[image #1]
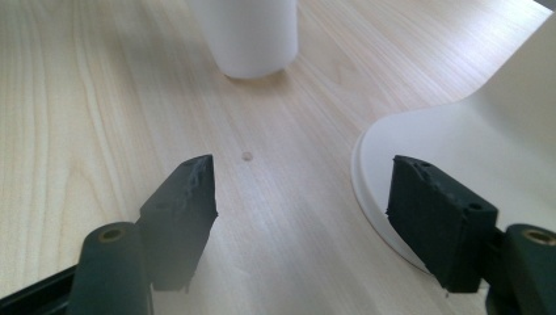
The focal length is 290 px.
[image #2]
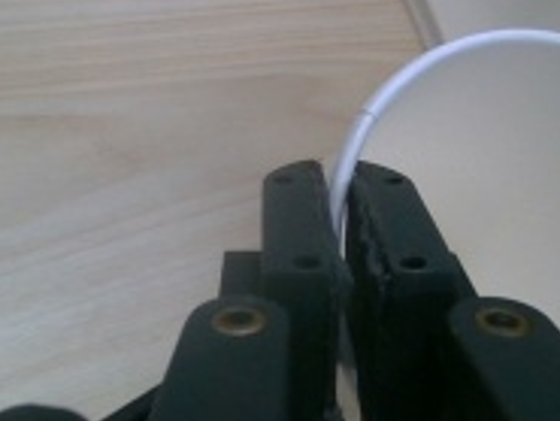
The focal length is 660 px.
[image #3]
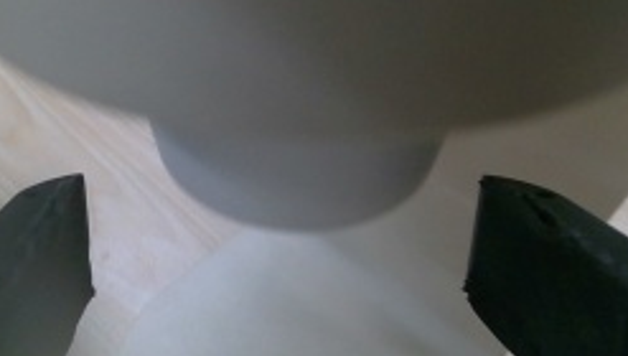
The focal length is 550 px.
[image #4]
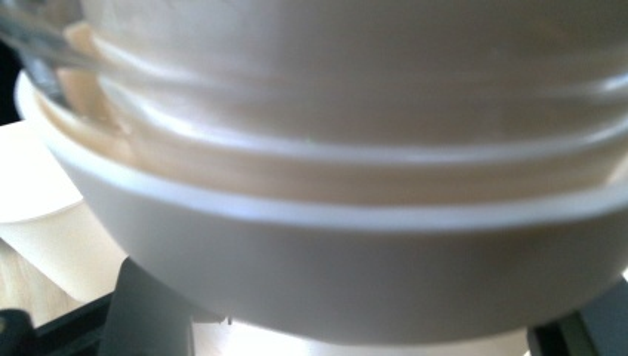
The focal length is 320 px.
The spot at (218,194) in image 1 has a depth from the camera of 5.5in.
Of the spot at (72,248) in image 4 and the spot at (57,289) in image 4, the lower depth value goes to the spot at (72,248) in image 4.
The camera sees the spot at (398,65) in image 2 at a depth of 9.8in.
